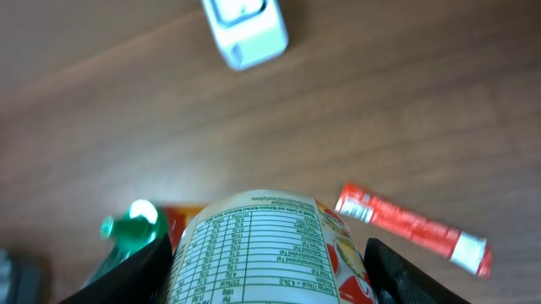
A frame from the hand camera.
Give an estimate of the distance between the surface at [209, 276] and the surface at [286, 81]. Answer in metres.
0.355

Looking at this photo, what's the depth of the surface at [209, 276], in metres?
0.069

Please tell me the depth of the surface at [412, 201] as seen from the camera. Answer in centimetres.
30.7

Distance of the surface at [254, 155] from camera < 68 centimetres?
Yes.

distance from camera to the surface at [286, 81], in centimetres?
39.6

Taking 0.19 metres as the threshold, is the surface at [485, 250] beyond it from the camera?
Yes.

